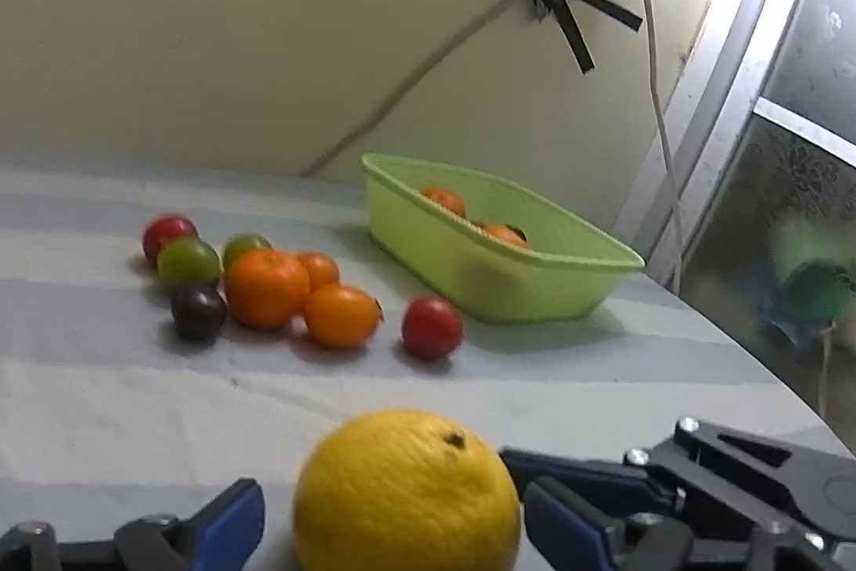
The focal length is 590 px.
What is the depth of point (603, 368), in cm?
35.6
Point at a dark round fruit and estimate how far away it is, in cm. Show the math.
Location: (199, 312)
Opposite edges: (199, 283), (199, 341)
Size in the image = 341 - 283 = 58 px
Real size: about 2.5 cm
Depth = focal length * real size / size in the image = 590 * 2.5 / 58 = 25.4 cm
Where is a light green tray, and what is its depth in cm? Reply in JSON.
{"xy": [573, 266], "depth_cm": 33.3}
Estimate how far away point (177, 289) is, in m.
0.260
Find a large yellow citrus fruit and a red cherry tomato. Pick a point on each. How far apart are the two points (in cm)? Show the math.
Large yellow citrus fruit: pixel (403, 502), depth: about 13.5 cm
Red cherry tomato: pixel (429, 322), depth: about 27.9 cm
Gap in the image plane: about 5.2 cm
Depth gap = 27.9 - 13.5 = 14.4 cm
Distance = sqrt(gap in the image plane^2 + depth gap^2) = sqrt(5.2^2 + 14.4^2) = 15.3 cm
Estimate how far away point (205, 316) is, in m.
0.238
